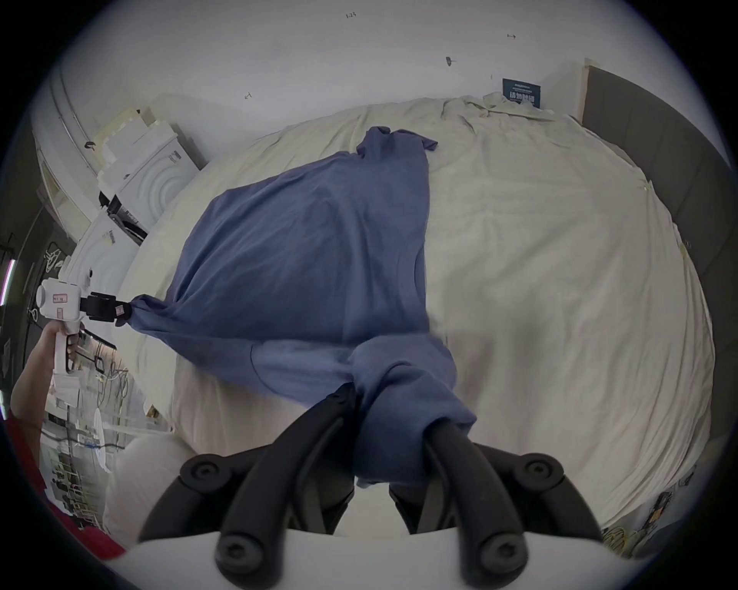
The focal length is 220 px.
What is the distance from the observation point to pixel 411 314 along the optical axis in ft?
0.70

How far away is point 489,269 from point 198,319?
1.383 feet

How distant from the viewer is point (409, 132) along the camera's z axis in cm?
37.4

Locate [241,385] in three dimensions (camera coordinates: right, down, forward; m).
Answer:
(-0.156, 0.111, 0.222)

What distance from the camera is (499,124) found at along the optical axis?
391 millimetres

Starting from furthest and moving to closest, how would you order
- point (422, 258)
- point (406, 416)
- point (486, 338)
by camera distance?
point (422, 258)
point (486, 338)
point (406, 416)

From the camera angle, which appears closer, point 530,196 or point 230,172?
point 530,196

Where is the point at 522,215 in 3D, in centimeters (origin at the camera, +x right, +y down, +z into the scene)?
(21.5, -11.1, 24.3)

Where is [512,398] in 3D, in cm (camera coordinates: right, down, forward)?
(13.3, 9.6, 16.0)

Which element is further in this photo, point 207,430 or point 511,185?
point 511,185

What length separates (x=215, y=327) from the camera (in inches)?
10.47

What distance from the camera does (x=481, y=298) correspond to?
0.21 metres

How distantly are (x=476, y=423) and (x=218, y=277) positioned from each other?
1.319 feet

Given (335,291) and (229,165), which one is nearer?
(335,291)

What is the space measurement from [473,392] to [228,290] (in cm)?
34.4

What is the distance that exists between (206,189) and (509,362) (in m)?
1.00

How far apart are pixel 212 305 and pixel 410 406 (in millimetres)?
332

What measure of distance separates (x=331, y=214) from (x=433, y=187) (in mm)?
164

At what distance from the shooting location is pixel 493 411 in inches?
6.27

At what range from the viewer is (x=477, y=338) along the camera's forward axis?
19.3 cm

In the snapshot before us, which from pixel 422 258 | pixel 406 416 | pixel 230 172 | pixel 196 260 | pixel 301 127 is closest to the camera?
pixel 406 416

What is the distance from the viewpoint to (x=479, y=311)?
0.672 ft

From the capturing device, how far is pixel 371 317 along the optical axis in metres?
0.22
